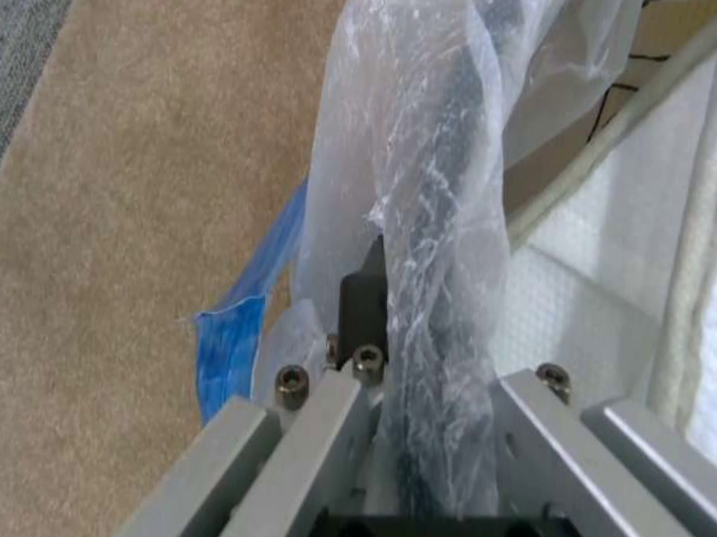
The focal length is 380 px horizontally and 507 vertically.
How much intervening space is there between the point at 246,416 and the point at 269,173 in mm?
371

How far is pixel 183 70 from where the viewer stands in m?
0.433

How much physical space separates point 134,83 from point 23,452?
0.983 ft

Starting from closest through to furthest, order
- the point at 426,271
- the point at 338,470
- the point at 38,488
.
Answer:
the point at 338,470 → the point at 426,271 → the point at 38,488

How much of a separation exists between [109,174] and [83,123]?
0.178 feet

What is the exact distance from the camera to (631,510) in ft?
0.200

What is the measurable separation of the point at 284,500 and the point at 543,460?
5.1cm

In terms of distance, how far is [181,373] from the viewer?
382 mm

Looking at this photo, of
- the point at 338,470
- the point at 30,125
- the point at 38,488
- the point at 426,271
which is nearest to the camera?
the point at 338,470

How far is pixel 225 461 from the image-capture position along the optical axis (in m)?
0.072

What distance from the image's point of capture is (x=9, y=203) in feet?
1.269

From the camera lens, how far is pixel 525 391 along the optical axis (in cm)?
8.6

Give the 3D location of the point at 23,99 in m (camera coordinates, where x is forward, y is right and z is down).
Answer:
(0.407, -0.361, -0.137)

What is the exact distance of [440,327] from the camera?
98 mm

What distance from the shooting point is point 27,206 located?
388 millimetres

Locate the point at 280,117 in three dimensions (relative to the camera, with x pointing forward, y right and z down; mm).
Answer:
(441, -90, -131)

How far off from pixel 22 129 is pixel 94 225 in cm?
11.4

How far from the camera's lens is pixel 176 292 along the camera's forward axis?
0.394 meters

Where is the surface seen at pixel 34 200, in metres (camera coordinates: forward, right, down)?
(0.390, -0.335, -0.053)

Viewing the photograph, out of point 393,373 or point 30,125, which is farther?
point 30,125

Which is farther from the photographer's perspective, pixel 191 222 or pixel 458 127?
pixel 191 222

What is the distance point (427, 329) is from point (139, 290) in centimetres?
37.9

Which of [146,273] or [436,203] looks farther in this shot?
[146,273]
